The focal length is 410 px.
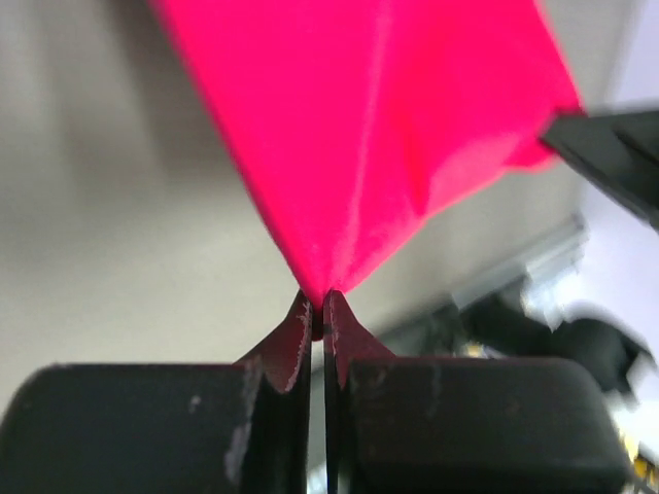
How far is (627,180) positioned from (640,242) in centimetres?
49.8

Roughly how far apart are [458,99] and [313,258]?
0.429 ft

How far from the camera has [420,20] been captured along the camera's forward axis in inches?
8.37

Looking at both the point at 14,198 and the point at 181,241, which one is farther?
the point at 181,241

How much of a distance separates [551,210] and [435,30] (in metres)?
0.403

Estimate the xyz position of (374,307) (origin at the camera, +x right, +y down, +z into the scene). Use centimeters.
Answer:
(3.6, 4.8, 33.7)

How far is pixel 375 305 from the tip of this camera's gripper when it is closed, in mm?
194

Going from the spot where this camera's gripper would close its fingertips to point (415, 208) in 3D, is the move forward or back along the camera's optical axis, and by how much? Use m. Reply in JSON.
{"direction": "forward", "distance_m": 0.045}

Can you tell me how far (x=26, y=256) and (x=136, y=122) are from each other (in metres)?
0.072

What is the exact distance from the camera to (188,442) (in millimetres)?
30

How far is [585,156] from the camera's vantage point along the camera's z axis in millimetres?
214

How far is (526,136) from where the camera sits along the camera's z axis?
8.53 inches

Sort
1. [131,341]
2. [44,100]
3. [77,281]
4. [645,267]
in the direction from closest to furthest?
[44,100]
[77,281]
[131,341]
[645,267]

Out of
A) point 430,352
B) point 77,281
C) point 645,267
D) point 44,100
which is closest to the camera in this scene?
point 44,100

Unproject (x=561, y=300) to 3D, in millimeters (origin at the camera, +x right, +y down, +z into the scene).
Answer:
(406, 89, 704)

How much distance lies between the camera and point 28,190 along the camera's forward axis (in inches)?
6.20

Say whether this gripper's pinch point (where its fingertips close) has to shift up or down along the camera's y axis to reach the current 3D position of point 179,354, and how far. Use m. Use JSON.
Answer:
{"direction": "down", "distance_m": 0.041}

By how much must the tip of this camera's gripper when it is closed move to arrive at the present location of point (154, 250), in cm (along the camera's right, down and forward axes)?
(-8.3, -1.8, 5.0)

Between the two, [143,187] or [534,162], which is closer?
[143,187]

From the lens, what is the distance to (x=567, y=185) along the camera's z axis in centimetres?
54.5

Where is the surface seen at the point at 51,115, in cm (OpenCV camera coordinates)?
(-10.8, -5.2, 15.5)

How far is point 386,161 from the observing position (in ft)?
0.627

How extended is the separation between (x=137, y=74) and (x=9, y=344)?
0.416ft

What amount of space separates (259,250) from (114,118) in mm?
104

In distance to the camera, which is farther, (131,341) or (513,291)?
(513,291)

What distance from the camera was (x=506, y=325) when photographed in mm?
414

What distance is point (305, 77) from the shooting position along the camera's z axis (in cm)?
18.0
